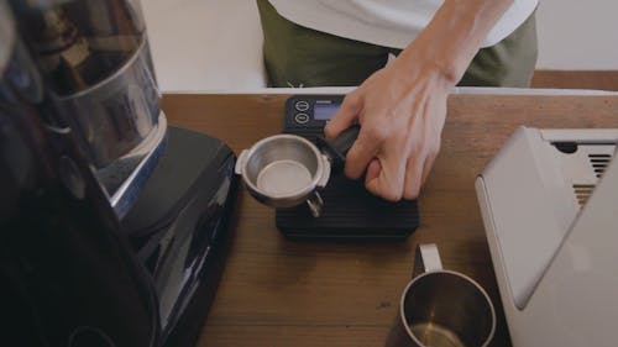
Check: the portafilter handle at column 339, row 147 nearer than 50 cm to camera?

No

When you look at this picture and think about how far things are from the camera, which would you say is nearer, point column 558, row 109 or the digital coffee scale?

The digital coffee scale is nearer.

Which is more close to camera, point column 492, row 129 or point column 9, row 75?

It's point column 9, row 75.

